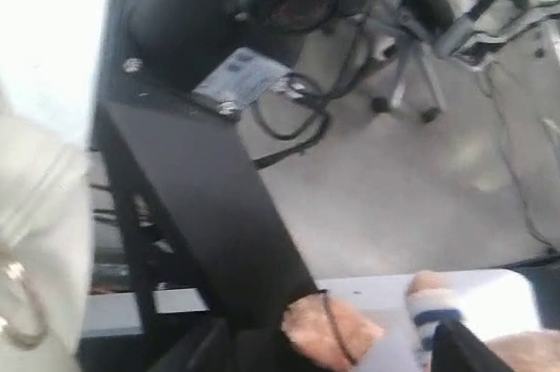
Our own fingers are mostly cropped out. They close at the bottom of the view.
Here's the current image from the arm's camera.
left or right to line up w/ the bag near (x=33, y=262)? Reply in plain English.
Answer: My answer: left.
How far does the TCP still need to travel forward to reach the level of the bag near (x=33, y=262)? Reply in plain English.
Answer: 0.045m more.
